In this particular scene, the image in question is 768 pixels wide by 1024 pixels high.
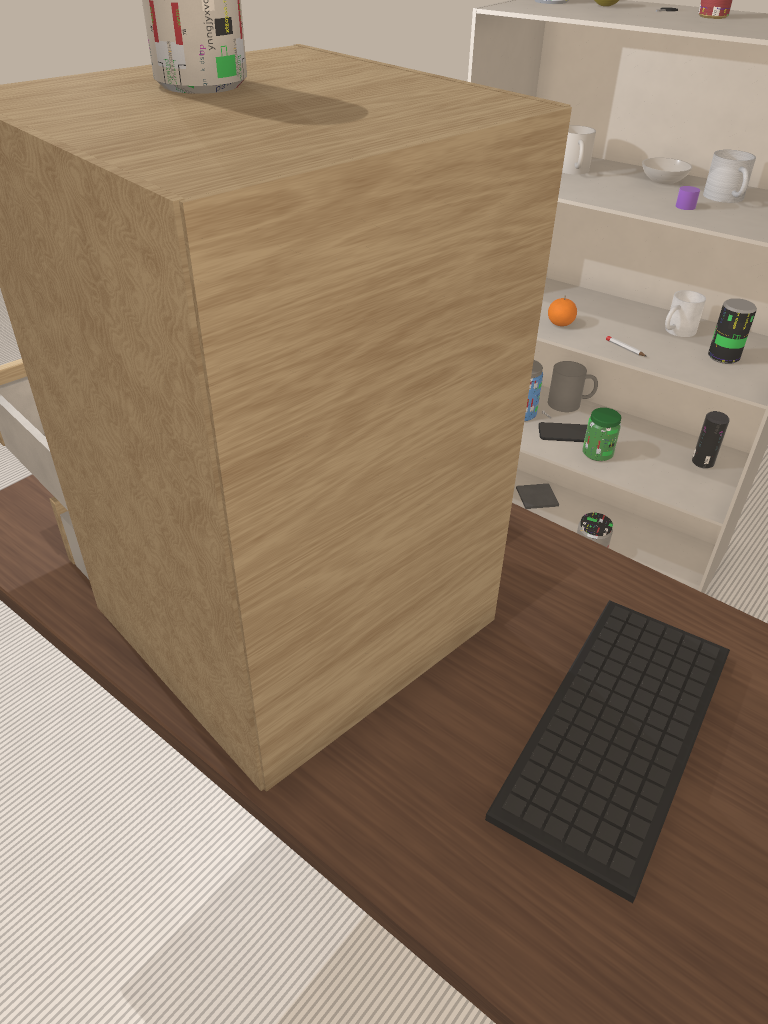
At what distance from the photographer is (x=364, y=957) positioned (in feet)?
4.363

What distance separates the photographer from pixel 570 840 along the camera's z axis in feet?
2.124

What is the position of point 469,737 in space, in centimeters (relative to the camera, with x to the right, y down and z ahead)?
(8.0, 21.2, 74.2)

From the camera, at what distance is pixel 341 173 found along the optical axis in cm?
43.1

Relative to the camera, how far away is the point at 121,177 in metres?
0.402

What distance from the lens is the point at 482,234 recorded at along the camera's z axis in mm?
537

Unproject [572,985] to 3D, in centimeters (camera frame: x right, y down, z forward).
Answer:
(13.8, 34.7, 57.9)

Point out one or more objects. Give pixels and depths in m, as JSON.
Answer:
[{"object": "keyboard", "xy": [612, 748], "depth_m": 0.716}]

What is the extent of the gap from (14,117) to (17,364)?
42.9 cm

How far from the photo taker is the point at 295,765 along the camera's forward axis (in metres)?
0.709

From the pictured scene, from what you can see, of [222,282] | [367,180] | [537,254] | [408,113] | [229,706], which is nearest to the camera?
[222,282]

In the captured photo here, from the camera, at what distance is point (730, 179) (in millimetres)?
1541

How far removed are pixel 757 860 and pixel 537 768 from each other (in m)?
0.189

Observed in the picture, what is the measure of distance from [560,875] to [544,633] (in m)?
0.263

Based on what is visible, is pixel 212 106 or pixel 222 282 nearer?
pixel 222 282

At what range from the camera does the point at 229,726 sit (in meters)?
0.682

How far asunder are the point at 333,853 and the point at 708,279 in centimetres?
160.5

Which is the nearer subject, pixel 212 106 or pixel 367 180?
pixel 367 180
